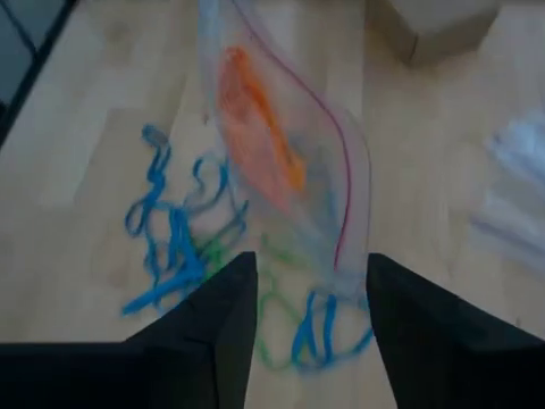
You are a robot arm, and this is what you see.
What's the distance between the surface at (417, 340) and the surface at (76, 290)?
36.0 centimetres
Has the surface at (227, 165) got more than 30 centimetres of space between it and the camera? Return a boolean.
True
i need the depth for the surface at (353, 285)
33.4 centimetres
